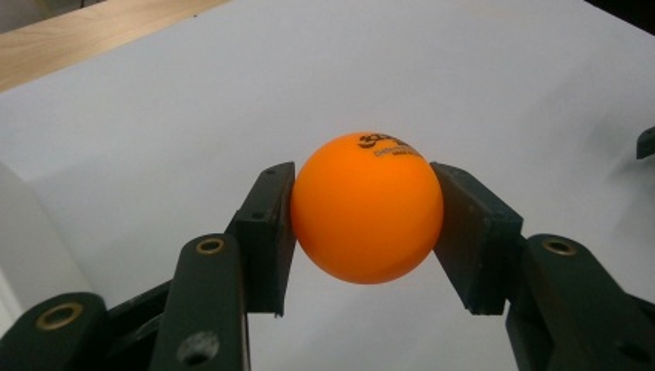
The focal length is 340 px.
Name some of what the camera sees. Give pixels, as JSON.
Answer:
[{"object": "orange ball", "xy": [368, 207]}]

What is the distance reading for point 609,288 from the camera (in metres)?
0.06

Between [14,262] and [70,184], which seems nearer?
[14,262]

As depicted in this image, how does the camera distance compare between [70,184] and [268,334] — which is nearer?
[268,334]

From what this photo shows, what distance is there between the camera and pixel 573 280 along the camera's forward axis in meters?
0.06

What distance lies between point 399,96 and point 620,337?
269 millimetres

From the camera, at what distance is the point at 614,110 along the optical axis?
31.8 cm

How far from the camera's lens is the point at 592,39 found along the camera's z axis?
37.3cm

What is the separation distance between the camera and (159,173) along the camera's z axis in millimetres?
237

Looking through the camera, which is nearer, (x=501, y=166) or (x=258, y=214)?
(x=258, y=214)

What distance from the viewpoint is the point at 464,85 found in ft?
1.03

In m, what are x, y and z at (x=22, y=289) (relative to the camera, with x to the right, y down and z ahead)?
(-0.100, 0.034, 0.109)

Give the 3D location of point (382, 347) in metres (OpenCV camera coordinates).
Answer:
(0.031, 0.093, 0.193)

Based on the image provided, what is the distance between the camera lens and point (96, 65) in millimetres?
284

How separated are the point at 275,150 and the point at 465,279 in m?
0.20

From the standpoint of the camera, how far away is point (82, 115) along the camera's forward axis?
0.26 m

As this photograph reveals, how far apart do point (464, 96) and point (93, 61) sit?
1.079 ft

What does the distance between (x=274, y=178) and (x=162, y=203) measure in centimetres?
16.2
